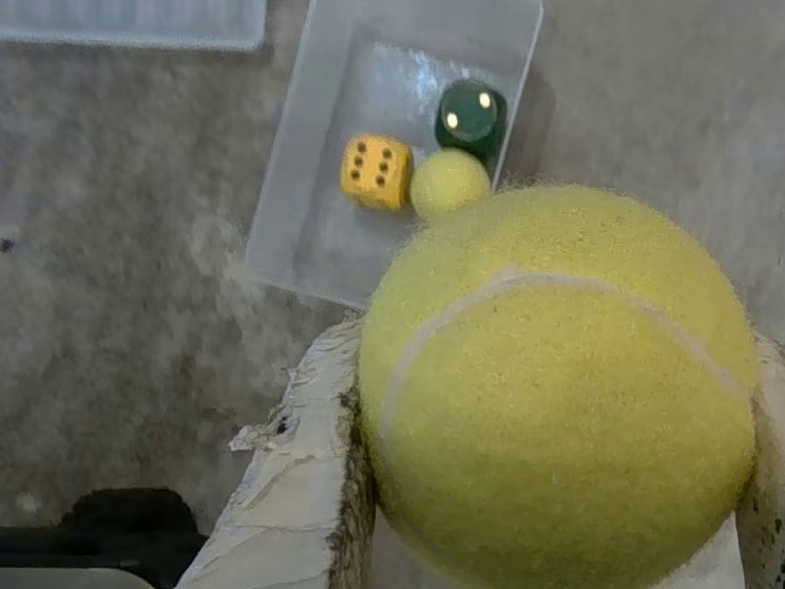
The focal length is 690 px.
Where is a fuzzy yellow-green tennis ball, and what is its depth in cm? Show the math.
Pixel: (448, 183)
Edges: (411, 197), (481, 163)
Span in pixels = √((481 - 411)² + (197 - 163)²) = 78 px
Real span ≈ 6.2 cm
Distance = focal length · real span / span in pixels = 690 · 6.2 / 78 = 54.8 cm
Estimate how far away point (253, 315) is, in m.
0.613
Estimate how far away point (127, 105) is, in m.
0.619
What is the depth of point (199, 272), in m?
0.616
